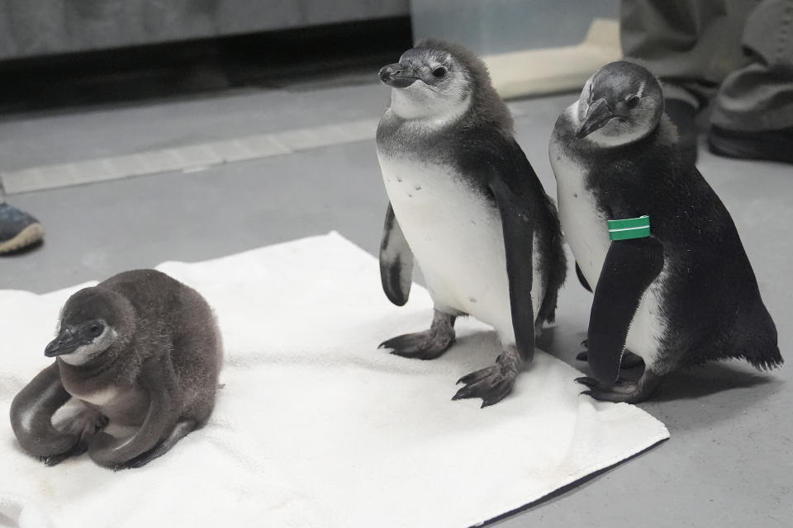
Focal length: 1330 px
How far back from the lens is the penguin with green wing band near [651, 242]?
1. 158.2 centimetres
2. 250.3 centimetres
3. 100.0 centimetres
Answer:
1. 158.2 centimetres
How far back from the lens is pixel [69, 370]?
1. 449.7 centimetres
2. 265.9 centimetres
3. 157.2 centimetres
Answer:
3. 157.2 centimetres
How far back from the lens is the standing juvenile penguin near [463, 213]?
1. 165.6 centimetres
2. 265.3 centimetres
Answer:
1. 165.6 centimetres
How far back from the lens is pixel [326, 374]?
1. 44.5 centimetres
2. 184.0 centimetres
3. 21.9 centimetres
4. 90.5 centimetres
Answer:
2. 184.0 centimetres
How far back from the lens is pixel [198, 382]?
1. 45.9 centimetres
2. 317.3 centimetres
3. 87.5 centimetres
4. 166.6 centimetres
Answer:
4. 166.6 centimetres
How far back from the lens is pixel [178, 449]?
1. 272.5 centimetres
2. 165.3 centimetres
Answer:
2. 165.3 centimetres
